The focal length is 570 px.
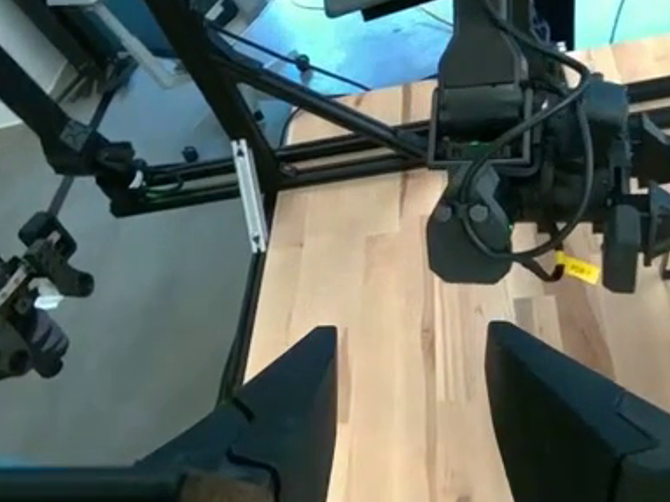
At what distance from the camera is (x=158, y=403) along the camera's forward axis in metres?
1.74

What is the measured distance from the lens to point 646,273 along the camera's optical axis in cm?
59.0

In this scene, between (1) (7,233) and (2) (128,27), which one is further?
(1) (7,233)

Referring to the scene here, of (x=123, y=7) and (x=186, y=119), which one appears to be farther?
(x=186, y=119)

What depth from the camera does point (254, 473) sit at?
0.187ft

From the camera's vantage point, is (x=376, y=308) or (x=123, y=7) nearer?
(x=376, y=308)

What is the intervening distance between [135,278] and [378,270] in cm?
159.0

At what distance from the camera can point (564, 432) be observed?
0.07 m

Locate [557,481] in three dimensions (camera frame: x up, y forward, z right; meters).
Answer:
(-0.031, 0.074, 0.029)

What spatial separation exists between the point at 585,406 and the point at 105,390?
1.97m

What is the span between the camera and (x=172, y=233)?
218.1 cm

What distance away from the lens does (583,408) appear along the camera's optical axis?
0.07 m

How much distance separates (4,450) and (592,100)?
2020 millimetres

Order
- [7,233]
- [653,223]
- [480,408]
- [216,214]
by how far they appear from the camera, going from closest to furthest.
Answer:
[653,223], [480,408], [216,214], [7,233]

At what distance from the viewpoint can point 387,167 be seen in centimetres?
79.4

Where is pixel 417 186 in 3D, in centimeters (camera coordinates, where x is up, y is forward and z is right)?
(8.7, 76.7, 11.2)

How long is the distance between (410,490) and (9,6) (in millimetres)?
3330

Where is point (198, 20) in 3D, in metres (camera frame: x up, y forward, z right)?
(0.255, 0.635, -0.150)

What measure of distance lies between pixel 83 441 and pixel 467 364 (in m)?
1.53

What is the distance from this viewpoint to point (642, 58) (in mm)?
759

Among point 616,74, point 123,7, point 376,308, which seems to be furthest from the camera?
point 123,7

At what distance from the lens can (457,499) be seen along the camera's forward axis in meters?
0.53

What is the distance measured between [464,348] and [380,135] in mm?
300
